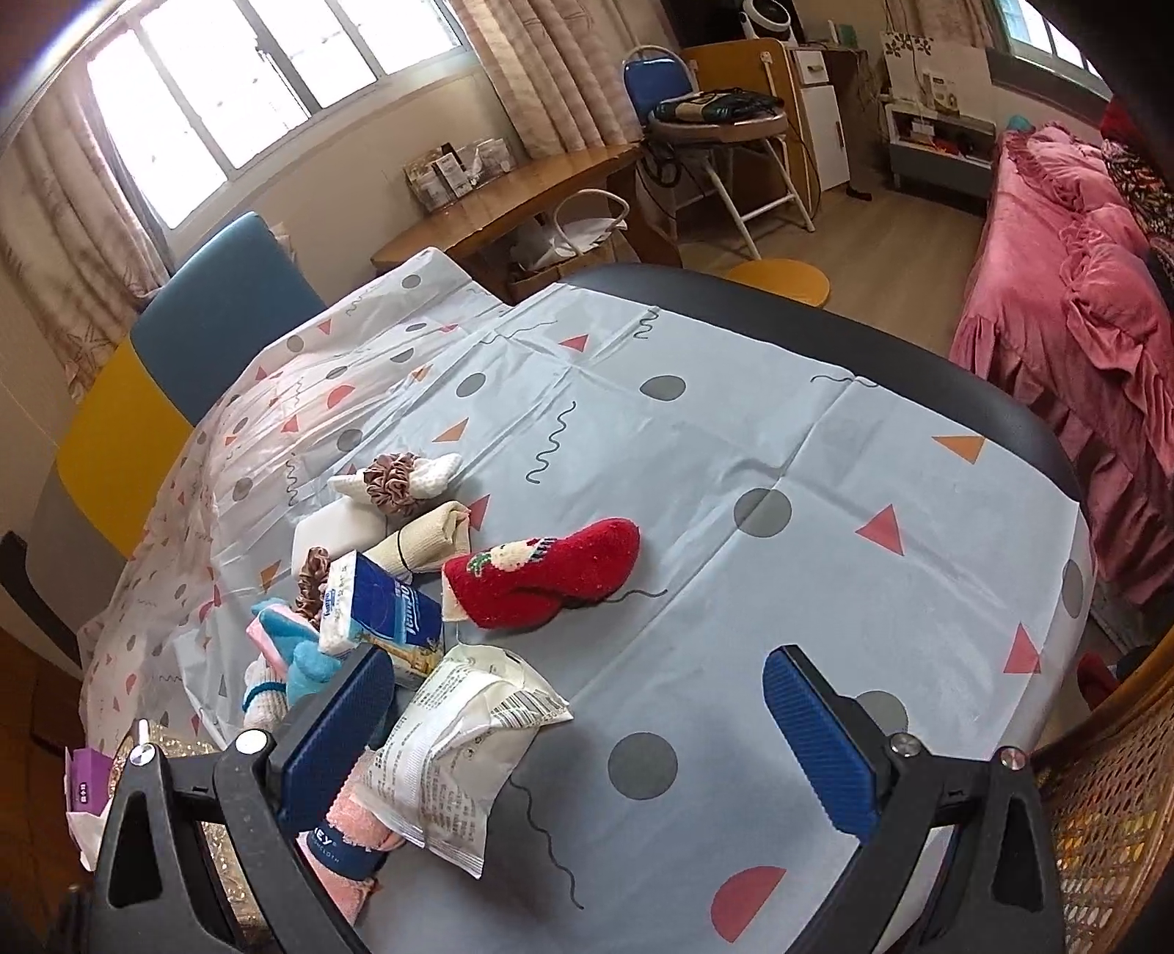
> In this picture, how far from the camera is the red sock near column 544, row 566?
8.4 inches
> So how far is the white sponge near column 331, row 529 from the brown scrunchie near column 393, row 478?
3.7 inches
> From the camera's point of view, which is nearer: the cream roll near column 426, row 544 or the white packet near column 470, row 742?
the white packet
